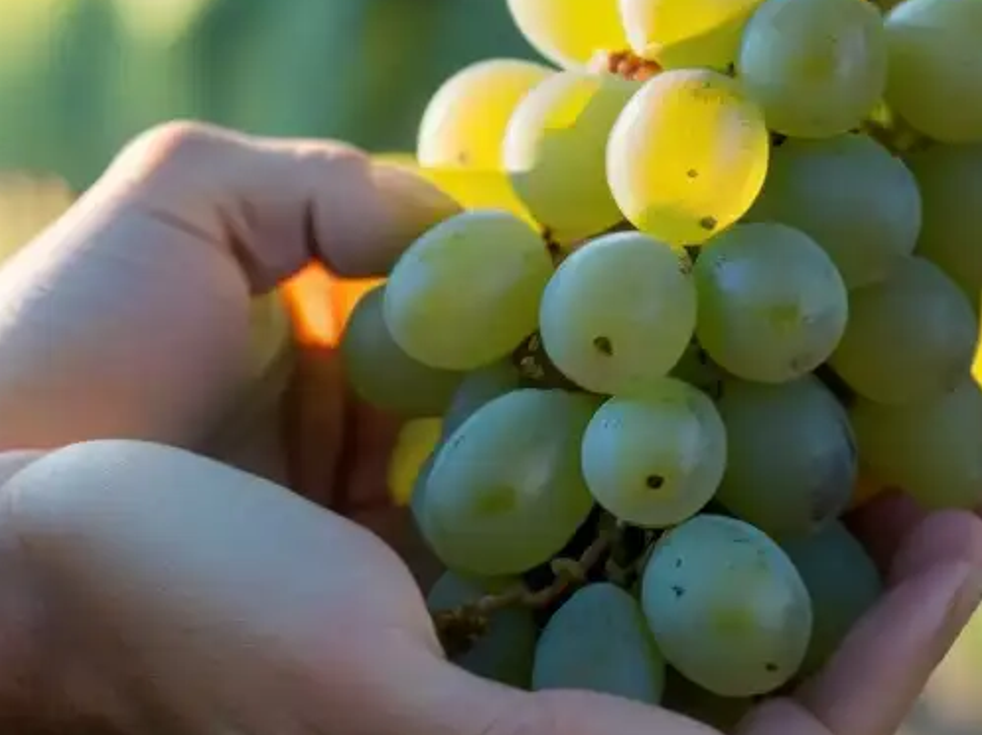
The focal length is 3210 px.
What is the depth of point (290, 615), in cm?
45.4
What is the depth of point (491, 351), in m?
0.50
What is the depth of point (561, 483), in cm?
48.0
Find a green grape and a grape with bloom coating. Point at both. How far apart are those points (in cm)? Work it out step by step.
Green grape: at (509, 485), depth ≈ 47.6 cm
Grape with bloom coating: at (726, 605), depth ≈ 46.3 cm
Gap across the image ≈ 3.7 cm
Depth gap = 47.6 - 46.3 = 1.3 cm
Distance = √(gap across the image² + depth gap²) = √(3.7² + 1.3²) = 3.9 cm
